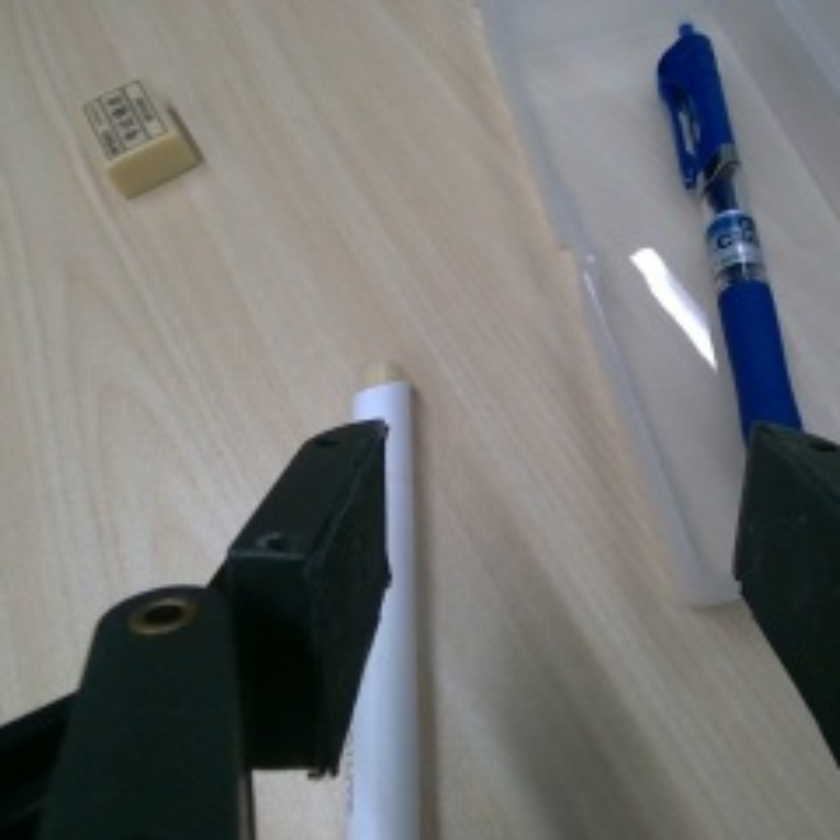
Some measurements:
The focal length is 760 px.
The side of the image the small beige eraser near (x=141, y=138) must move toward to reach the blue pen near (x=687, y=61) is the right.
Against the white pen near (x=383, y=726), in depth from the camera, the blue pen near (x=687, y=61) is farther.
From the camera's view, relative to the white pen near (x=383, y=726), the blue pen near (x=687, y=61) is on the right.
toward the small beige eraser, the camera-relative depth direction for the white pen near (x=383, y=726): farther
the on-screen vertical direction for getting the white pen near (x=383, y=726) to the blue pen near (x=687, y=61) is up
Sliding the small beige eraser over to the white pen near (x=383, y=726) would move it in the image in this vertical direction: down.
